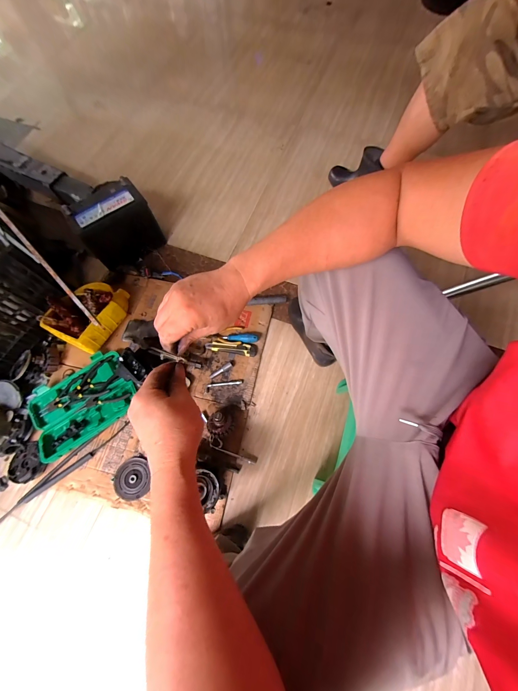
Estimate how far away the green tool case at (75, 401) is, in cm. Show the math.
Edges: (38, 448), (137, 385)
Physical size ≈ 34.8 cm
Size in pixels = √((137 - 38)² + (448 - 385)²) = 117 px
Focal length ≈ 260 px
Distance from the camera = focal length × physical size / size in pixels = 260 × 34.8 / 117 = 77.3 cm
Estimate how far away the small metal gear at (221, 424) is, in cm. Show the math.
Edges: (219, 410), (219, 438)
Physical size ≈ 7.7 cm
Size in pixels = 438 - 410 = 28 px
Distance from the camera = focal length × physical size / size in pixels = 260 × 7.7 / 28 = 71.5 cm
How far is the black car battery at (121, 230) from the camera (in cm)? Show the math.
Edges: (95, 186), (141, 259)
Physical size ≈ 29.4 cm
Size in pixels = √((141 - 95)² + (259 - 186)²) = 86 px
Distance from the camera = focal length × physical size / size in pixels = 260 × 29.4 / 86 = 88.9 cm
